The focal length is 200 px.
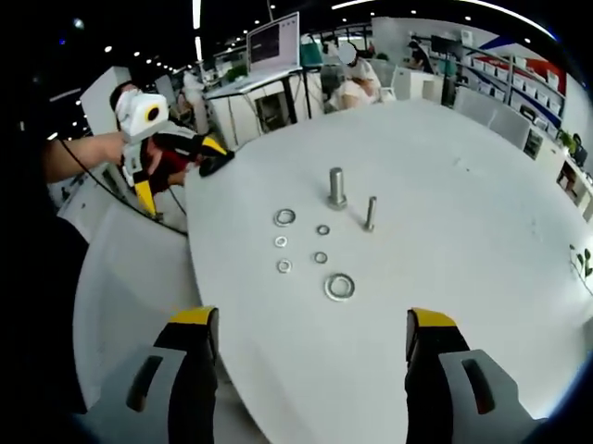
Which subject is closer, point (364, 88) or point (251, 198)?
point (251, 198)

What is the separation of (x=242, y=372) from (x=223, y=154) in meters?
0.32

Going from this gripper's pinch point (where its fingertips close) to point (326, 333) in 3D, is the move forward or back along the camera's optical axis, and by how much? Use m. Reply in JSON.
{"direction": "forward", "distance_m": 0.069}

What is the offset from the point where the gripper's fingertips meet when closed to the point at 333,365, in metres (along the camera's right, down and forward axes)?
(0.027, 0.086, 0.043)

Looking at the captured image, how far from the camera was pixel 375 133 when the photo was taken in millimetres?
478

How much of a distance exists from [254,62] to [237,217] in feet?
2.48

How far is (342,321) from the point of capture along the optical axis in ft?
0.66

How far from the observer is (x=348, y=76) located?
5.125 ft

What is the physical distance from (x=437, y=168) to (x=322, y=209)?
287 millimetres

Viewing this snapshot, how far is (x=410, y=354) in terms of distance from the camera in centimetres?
7.8

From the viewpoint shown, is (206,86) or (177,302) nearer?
(177,302)

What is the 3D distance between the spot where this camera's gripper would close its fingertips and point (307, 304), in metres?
0.10

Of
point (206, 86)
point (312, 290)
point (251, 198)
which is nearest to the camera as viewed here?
point (312, 290)

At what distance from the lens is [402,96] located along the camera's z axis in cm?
222.7

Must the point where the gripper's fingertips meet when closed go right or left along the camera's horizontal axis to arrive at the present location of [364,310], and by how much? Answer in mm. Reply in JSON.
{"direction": "right", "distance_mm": 66}

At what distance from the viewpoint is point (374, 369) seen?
157mm

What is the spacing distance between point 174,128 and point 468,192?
1.857 ft

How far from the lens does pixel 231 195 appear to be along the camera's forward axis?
14.99 inches

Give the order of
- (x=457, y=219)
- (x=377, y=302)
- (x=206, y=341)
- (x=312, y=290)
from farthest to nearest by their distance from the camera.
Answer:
(x=457, y=219) → (x=312, y=290) → (x=377, y=302) → (x=206, y=341)

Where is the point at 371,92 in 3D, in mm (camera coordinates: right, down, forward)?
(710, -1422, 1630)

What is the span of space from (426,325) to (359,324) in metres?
0.13

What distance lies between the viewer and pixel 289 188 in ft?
1.20

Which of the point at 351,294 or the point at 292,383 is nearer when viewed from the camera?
the point at 292,383

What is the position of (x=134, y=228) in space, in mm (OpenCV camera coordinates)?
(-270, 2, 228)

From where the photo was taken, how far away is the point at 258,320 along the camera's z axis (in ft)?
0.70

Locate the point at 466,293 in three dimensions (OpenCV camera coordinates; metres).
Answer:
(0.216, 0.089, 0.182)

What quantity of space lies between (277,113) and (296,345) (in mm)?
2947
